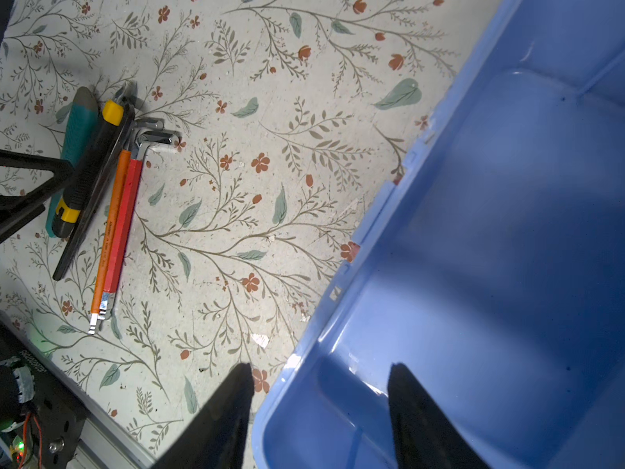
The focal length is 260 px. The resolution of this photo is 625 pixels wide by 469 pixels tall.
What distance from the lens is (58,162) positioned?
0.231m

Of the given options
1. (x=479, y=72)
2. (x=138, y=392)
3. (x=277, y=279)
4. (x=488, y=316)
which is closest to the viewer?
(x=479, y=72)

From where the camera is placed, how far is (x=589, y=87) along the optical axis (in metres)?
0.147

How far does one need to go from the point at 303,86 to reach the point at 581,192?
0.666 ft

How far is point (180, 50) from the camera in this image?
0.868ft

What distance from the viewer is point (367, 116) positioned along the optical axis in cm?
19.8

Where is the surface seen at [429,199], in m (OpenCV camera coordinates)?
(0.082, -0.023, 0.180)

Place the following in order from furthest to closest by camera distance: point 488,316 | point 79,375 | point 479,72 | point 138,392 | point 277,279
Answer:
1. point 79,375
2. point 138,392
3. point 277,279
4. point 488,316
5. point 479,72

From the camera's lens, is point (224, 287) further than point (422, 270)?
Yes

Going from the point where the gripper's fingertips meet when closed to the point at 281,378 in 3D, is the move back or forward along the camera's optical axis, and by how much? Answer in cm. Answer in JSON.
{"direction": "forward", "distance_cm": 4.2}

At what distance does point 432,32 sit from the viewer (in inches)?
7.26

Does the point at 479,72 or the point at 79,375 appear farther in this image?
the point at 79,375

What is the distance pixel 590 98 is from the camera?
0.152 m

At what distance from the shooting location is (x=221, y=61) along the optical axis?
0.246 m

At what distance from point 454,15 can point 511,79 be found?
0.060 metres

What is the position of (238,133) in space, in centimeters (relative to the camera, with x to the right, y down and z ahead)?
(-6.7, -8.5, 23.6)

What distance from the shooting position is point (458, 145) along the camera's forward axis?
0.576ft

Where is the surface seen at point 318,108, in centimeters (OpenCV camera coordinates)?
(0.5, -9.6, 21.2)

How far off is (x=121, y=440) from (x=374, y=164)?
0.338 m

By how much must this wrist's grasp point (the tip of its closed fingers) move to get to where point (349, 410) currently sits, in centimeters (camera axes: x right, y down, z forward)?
(2.5, 7.1, 9.8)

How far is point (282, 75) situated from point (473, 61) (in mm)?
158

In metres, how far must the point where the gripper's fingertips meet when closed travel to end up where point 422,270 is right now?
0.115

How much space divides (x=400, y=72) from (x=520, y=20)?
0.266 ft

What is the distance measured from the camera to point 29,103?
34.5 centimetres

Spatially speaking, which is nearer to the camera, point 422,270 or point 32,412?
point 422,270

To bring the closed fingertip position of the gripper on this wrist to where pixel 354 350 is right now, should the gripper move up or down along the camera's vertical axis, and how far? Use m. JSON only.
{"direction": "down", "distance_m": 0.031}

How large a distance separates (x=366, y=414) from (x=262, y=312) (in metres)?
0.105
